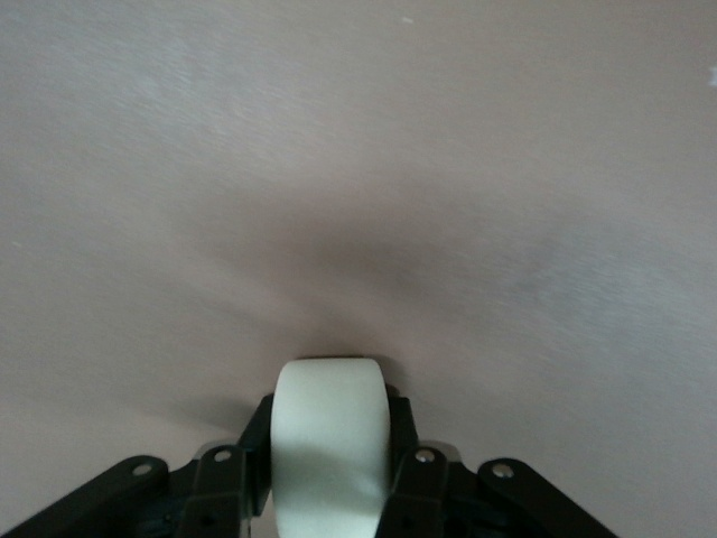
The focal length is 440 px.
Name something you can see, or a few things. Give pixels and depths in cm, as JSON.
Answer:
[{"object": "small pale cream bun", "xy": [333, 444], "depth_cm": 12.3}]

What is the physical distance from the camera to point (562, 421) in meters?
0.17

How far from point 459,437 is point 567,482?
0.05 m

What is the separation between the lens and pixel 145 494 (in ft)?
0.34

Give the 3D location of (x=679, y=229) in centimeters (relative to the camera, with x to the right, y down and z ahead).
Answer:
(11.2, -1.6, 15.2)

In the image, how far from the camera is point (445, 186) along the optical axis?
5.68 inches

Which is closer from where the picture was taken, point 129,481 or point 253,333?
point 129,481

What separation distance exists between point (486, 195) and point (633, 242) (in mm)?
56

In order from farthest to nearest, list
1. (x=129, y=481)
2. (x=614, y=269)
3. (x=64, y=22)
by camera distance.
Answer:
(x=614, y=269), (x=64, y=22), (x=129, y=481)

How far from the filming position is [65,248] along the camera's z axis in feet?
0.46

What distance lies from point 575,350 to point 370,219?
0.296ft

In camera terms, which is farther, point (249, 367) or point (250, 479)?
point (249, 367)

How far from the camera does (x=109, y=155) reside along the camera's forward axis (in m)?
0.14

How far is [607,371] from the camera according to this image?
162mm

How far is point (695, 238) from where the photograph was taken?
15.3cm

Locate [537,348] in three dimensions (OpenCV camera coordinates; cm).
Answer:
(6.4, 2.7, 15.8)

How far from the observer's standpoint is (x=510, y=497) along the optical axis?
99mm

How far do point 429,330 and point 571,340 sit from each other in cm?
5.3
